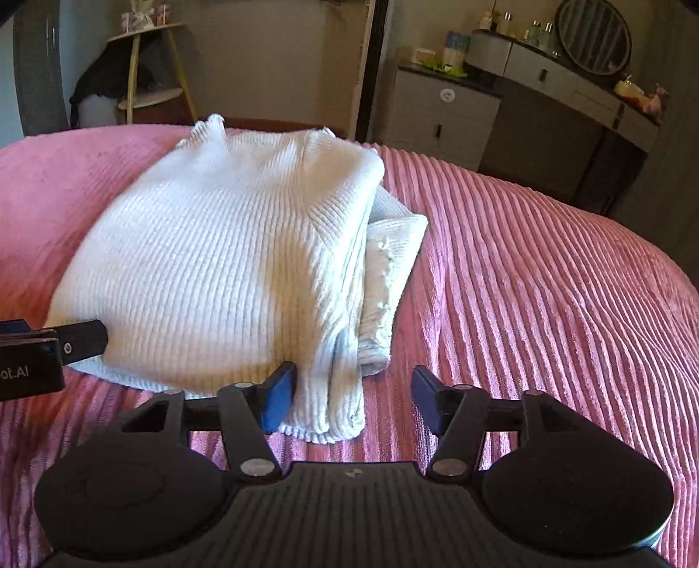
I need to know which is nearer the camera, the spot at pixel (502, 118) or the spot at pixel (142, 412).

Going with the spot at pixel (142, 412).

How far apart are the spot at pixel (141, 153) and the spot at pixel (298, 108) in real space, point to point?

150.9 centimeters

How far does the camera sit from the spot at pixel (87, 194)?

Approximately 23.8 centimeters.

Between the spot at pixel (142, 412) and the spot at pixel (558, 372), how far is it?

About 21.7 centimeters.

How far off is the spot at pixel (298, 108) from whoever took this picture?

Approximately 154.2 centimeters.

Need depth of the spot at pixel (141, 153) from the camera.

Roughly 29.9 centimeters from the viewpoint.

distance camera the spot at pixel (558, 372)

17.6 centimeters, roughly.

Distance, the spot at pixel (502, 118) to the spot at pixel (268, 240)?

It's about 164.1 centimeters.

